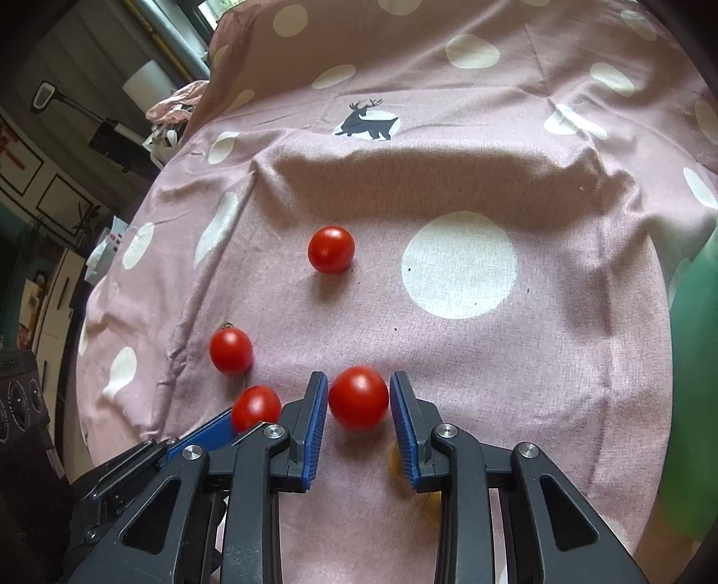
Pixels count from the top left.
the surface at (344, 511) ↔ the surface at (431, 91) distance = 35.1 centimetres.
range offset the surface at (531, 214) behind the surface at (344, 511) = 2.2 centimetres.
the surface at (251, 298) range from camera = 17.9 centimetres.
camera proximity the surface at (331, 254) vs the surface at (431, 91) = The surface at (331, 254).
